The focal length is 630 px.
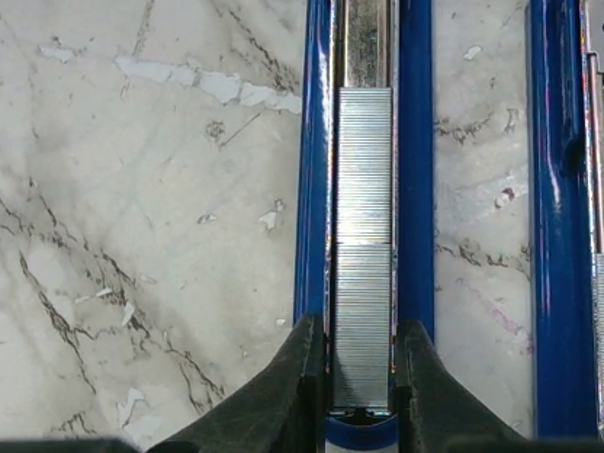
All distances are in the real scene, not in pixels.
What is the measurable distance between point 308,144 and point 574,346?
0.082 metres

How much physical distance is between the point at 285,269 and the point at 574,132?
8.4cm

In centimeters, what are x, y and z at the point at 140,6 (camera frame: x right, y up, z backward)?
(-4.7, 6.5, -19.8)

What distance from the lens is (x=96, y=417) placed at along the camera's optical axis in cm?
18.7

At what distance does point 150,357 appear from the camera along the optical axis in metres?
0.184

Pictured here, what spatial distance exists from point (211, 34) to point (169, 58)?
0.048ft

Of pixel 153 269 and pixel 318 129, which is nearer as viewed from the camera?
pixel 318 129

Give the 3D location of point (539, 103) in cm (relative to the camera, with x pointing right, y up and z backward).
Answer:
(5.9, 3.0, -15.1)

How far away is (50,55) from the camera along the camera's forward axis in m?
0.205

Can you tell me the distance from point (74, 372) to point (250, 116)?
0.293 feet

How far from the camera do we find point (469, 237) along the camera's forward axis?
16.1 cm

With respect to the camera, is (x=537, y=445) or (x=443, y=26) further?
(x=443, y=26)

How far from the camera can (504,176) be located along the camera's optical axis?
0.160 meters

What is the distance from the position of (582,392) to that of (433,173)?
2.53 inches

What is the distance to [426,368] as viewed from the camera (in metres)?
0.105

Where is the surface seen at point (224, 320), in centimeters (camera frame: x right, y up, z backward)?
(-2.1, -2.6, -17.9)

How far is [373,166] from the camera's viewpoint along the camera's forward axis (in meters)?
0.139

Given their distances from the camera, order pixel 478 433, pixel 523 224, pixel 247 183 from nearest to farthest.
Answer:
pixel 478 433, pixel 523 224, pixel 247 183

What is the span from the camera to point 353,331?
134 mm

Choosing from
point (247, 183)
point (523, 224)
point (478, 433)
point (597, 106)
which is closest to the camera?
point (478, 433)

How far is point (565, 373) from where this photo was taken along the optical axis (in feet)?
0.460

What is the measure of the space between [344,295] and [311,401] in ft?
0.147

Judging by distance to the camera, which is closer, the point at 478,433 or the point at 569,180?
the point at 478,433
